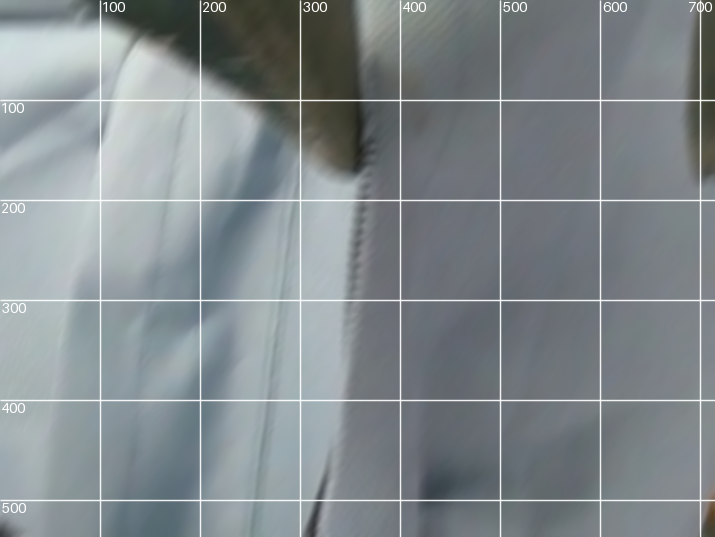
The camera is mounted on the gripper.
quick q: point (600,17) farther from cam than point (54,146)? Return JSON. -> {"value": false}
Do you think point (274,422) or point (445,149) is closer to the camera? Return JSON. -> {"value": "point (445,149)"}
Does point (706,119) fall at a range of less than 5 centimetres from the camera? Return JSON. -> {"value": false}
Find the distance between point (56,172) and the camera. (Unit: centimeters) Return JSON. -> {"value_cm": 35.5}
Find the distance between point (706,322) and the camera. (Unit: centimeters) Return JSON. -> {"value_cm": 18.4}
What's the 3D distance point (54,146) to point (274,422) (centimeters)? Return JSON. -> {"value_cm": 12.4}
